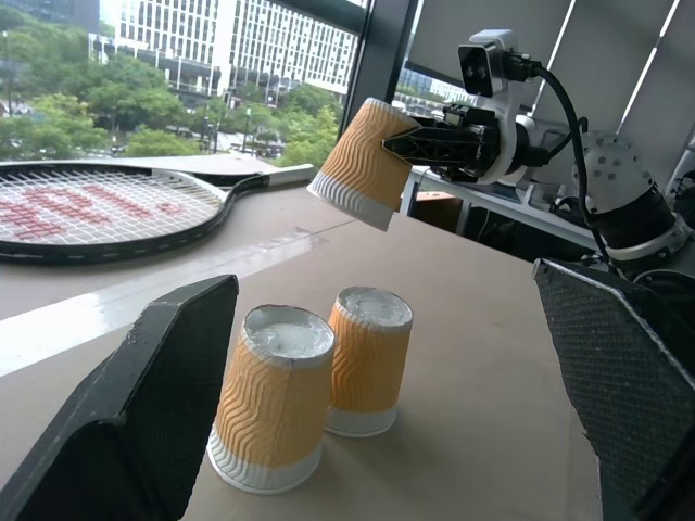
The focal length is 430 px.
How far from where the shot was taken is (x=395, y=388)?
0.974ft

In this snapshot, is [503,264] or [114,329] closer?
[114,329]

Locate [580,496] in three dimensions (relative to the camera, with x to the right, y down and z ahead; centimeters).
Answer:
(15.4, 15.6, 28.2)

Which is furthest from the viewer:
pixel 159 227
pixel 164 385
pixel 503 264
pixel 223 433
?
pixel 503 264

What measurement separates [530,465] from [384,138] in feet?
0.855

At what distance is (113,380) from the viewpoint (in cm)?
6.1

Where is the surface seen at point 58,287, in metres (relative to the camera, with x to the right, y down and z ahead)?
(-0.244, 0.020, 0.357)

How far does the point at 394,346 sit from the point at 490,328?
232mm

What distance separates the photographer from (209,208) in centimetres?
57.5

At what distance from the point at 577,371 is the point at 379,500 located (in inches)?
7.87

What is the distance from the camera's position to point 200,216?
1.793ft

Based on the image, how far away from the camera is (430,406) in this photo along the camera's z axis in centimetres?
33.2

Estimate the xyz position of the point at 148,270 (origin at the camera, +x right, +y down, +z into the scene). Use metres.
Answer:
(-0.194, 0.008, 0.416)

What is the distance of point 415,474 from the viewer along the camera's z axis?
0.267 meters

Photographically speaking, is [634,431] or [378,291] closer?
[634,431]

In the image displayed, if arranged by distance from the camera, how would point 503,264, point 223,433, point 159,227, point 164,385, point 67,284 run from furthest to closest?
point 503,264 → point 159,227 → point 67,284 → point 223,433 → point 164,385

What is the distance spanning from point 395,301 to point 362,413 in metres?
0.079

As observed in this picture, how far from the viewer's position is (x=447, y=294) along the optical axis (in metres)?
0.530

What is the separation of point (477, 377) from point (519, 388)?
0.128 feet

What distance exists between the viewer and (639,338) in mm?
65

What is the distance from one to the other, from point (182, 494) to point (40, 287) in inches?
14.21

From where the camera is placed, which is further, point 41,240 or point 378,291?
point 41,240

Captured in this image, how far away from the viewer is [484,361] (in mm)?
410
